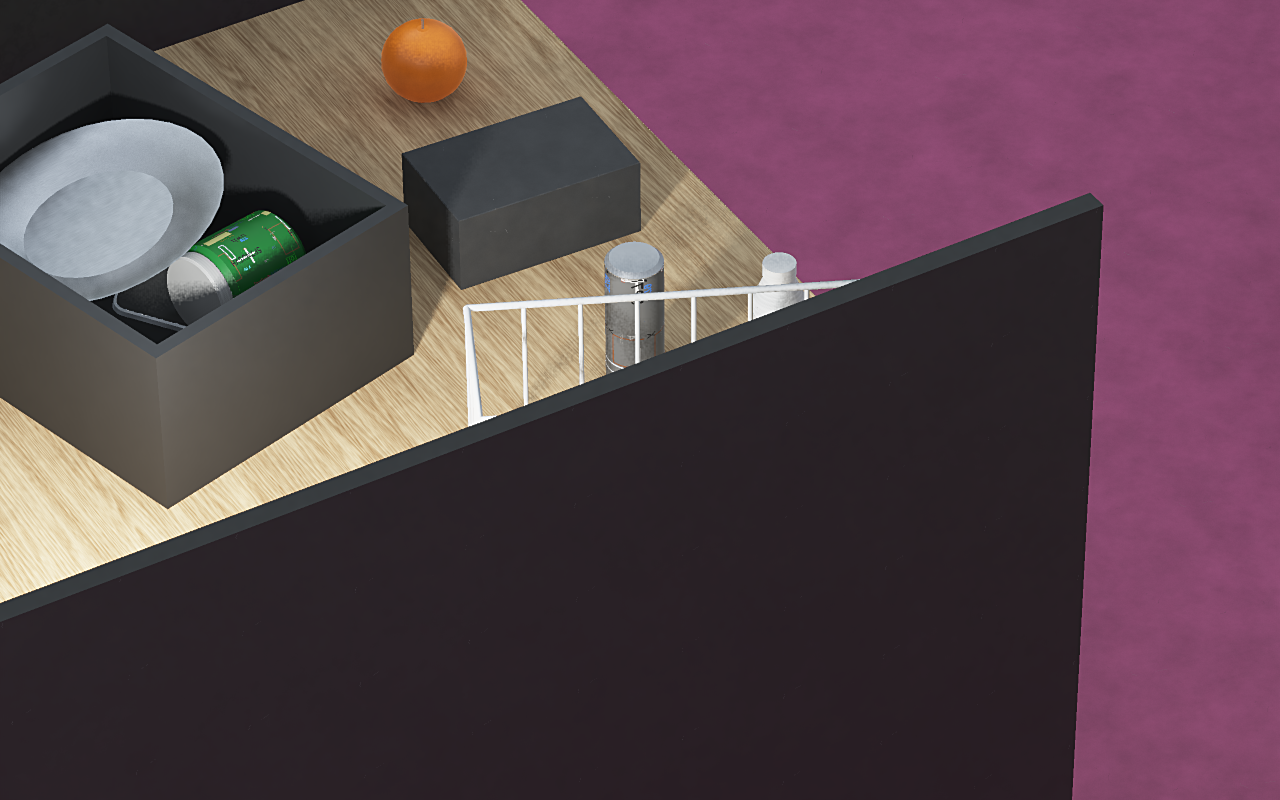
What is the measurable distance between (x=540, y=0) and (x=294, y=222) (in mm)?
1720

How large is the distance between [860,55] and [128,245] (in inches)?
71.52

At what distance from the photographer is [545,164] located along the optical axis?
5.376 m

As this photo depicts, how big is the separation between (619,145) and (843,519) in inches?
25.29

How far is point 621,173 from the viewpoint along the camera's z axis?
537.4cm

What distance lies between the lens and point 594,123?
5.424m

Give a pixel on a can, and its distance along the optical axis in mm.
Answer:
(633,278), 5162 mm

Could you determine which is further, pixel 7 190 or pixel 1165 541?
pixel 1165 541

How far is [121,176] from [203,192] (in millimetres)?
102

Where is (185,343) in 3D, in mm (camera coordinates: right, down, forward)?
(-392, -49, 5038)

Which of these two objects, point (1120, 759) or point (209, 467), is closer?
point (209, 467)

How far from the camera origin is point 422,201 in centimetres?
538.1

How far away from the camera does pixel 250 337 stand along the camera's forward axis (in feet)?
16.735

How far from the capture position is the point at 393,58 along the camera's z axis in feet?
18.198

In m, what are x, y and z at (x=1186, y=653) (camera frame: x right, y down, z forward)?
(0.567, 0.263, 6.068)

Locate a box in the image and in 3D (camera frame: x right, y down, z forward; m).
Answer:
(521,192), at (-0.108, -0.190, 5.343)

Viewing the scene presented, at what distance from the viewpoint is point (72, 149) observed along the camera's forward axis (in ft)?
17.543

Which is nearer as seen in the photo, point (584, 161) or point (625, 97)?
point (584, 161)

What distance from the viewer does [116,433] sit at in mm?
5126
